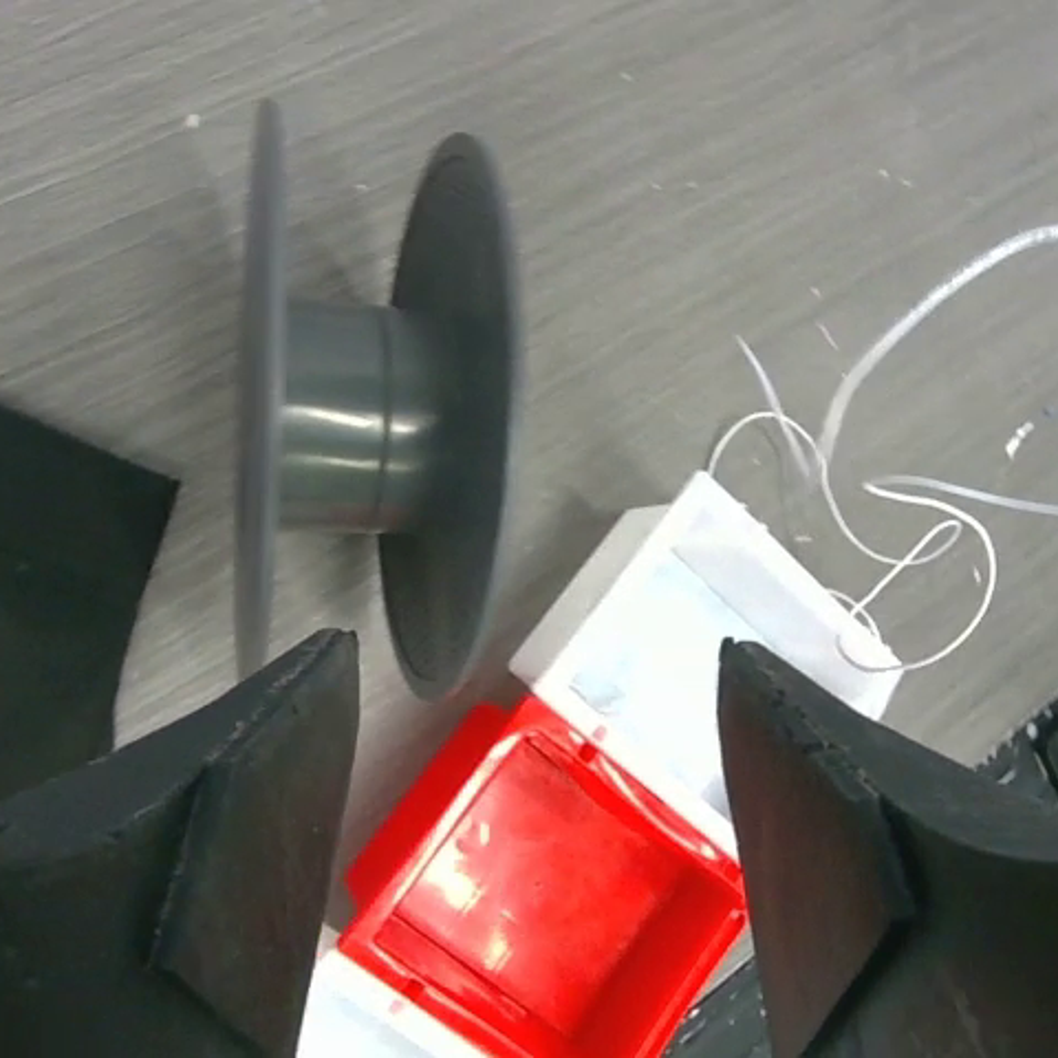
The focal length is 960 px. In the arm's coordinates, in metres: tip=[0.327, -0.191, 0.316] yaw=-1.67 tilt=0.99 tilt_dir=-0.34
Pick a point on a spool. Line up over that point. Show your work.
Spool: pixel (378, 384)
Spot straight below the gripper: (313, 621)
Offset right in the image ≈ 0.002 m
Offset up in the image ≈ 0.077 m
Image right, in the arm's axes = (cos(yaw), sin(yaw)) = (cos(-1.67), sin(-1.67)) = (-0.099, -0.995)
Image up, in the arm's axes = (-sin(yaw), cos(yaw)) = (0.995, -0.099)
Move = offset right × image right + offset up × image up = 0.002 × (-0.099, -0.995) + 0.077 × (0.995, -0.099) = (0.076, -0.010) m
New position = tip + move = (0.327, -0.191) + (0.076, -0.010) = (0.403, -0.201) m
Length of the move = √(0.076² + (-0.010)²) = 0.077 m
Lined up already (within 0.02 m)? 0.077 ≥ 0.02, so no
